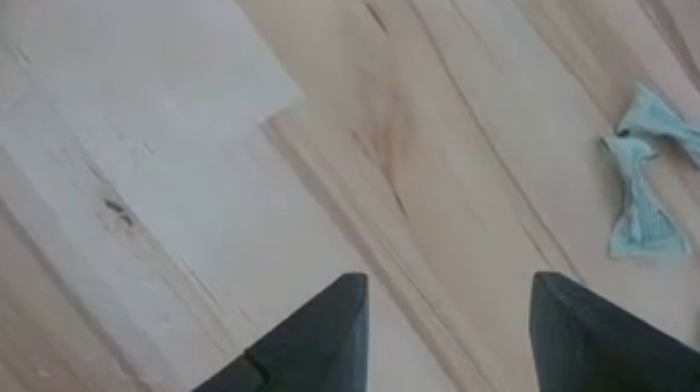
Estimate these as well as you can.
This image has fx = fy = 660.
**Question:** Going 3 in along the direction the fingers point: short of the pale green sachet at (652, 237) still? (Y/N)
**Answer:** Y

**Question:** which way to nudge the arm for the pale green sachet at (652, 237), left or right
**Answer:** Right

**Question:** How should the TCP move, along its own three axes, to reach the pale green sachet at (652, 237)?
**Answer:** 3.9 in to the right, 2.5 in down, 6.1 in forward

